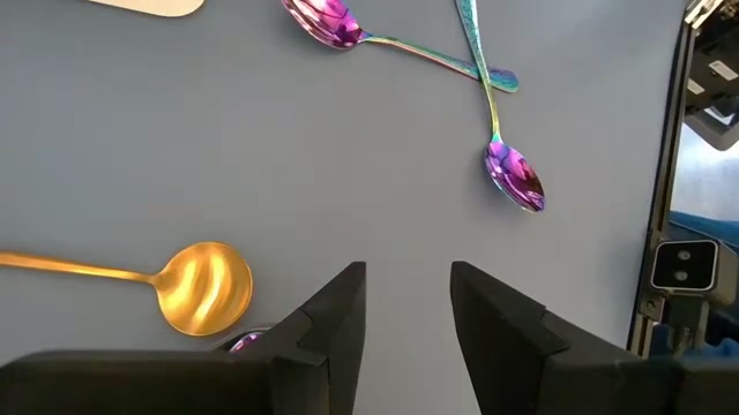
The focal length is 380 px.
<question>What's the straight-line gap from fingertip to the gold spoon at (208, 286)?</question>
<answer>130 mm from the fingertips.</answer>
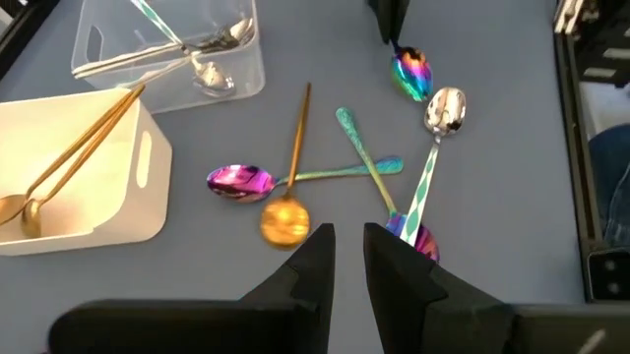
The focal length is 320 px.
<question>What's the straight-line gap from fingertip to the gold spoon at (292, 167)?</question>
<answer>242 mm from the fingertips.</answer>
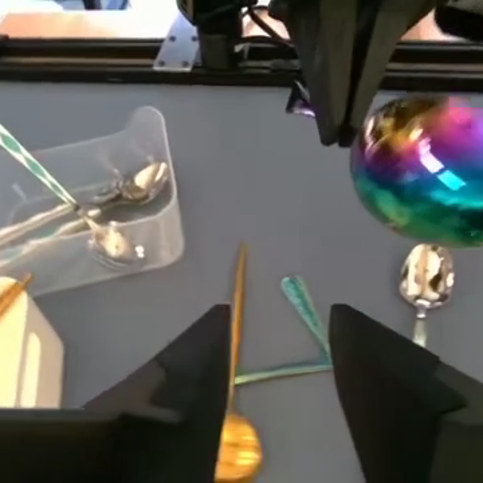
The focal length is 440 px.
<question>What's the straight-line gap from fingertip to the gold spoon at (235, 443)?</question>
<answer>229 mm from the fingertips.</answer>
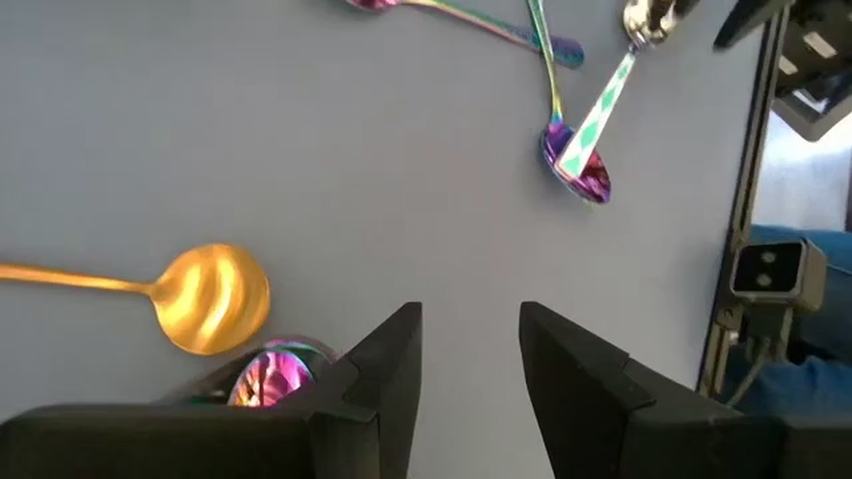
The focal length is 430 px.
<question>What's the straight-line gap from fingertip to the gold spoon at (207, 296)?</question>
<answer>134 mm from the fingertips.</answer>
